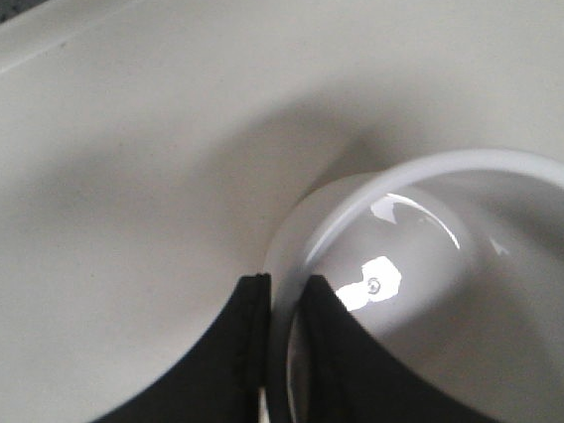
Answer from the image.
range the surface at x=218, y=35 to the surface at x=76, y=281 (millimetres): 101
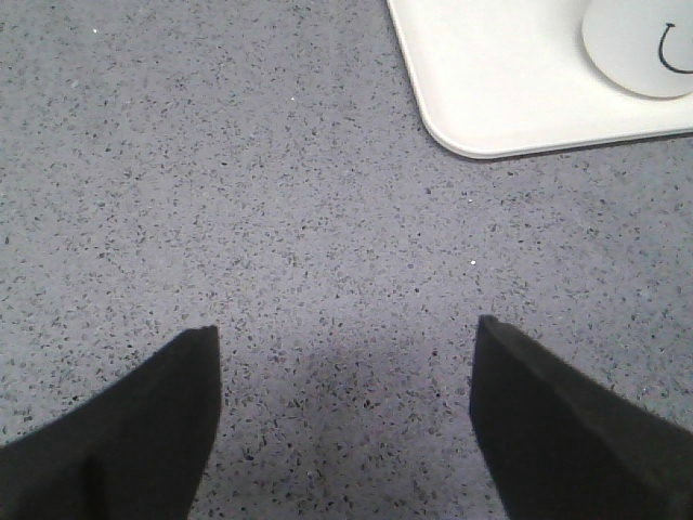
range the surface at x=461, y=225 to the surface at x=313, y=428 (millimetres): 129
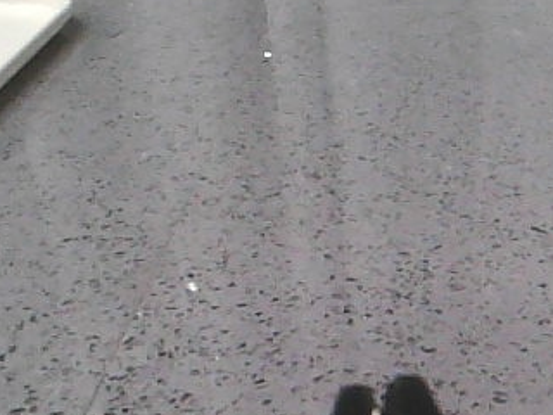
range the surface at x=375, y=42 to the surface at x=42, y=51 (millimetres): 164
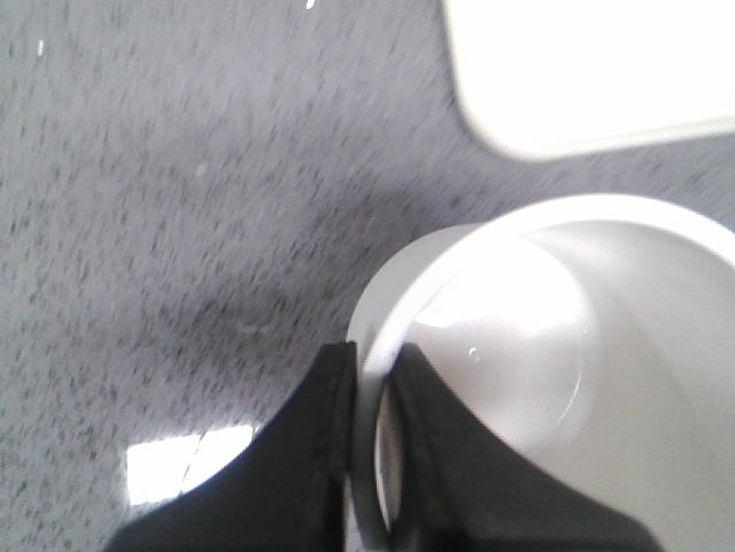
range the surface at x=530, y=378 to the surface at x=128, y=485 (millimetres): 158
